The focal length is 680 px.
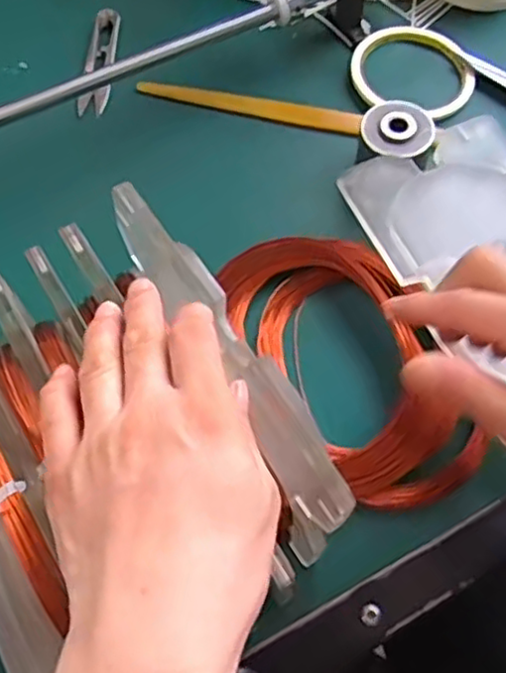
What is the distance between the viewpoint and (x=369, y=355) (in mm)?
421

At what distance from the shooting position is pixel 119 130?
1.684 feet

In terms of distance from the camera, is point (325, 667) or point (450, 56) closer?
point (450, 56)

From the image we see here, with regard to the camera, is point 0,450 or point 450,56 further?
point 450,56

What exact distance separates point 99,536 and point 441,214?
28.7 cm

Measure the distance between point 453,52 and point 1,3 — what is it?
0.378 meters

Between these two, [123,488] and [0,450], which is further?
[0,450]

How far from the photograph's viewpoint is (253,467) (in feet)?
0.781

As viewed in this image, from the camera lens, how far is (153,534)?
21.6cm

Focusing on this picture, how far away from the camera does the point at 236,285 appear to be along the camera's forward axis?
0.429 m

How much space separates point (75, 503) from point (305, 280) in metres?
0.230

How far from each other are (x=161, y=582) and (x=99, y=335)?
0.362 ft

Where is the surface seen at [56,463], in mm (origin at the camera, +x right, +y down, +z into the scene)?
(-72, 46, 252)

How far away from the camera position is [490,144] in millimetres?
427

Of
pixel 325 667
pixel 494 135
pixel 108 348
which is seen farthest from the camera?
pixel 325 667

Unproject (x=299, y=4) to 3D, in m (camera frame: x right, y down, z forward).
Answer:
(0.033, -0.236, 0.479)

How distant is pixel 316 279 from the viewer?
427 millimetres

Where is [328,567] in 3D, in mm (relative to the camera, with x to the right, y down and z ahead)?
(40, 122, 360)

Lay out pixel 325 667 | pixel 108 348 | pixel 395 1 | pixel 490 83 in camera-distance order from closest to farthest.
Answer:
1. pixel 108 348
2. pixel 490 83
3. pixel 395 1
4. pixel 325 667

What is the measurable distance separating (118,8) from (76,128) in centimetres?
12.7

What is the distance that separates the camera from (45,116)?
19.86 inches

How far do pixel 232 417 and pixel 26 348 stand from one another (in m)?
0.111

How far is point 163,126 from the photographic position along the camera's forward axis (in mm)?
513
